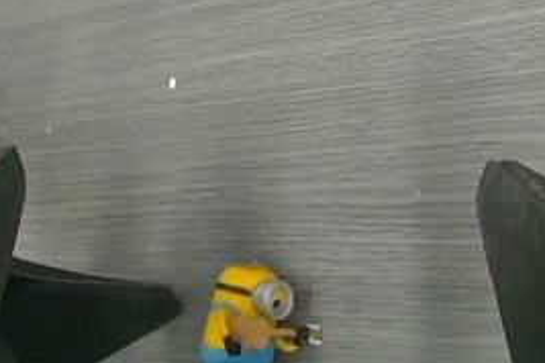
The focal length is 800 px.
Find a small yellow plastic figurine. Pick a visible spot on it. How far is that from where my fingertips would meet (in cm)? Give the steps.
Where the fingertips would meet: at (245, 183), depth ≈ 14.9 cm
Small yellow plastic figurine: at (245, 333), depth ≈ 30.1 cm
Forward = object depth − fingertip depth = 30.1 − 14.9 = 15.2 cm
Right of the fingertips ≈ -0.3 cm
Down from the fingertips ≈ 7.5 cm
Straight-line distance = √(forward² + right² + down²) = √(15.2² + (-0.3)² + 7.5²) = 17.0 cm
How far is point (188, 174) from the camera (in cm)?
36.2
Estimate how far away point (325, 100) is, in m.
0.335
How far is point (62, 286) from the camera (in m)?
0.304
